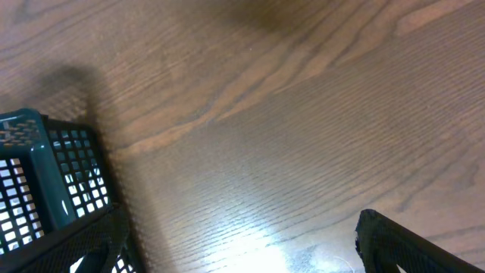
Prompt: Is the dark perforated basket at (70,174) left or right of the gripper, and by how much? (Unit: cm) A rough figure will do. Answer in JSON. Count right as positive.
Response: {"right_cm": -18}

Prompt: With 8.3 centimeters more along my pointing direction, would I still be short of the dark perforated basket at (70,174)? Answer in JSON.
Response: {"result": true}

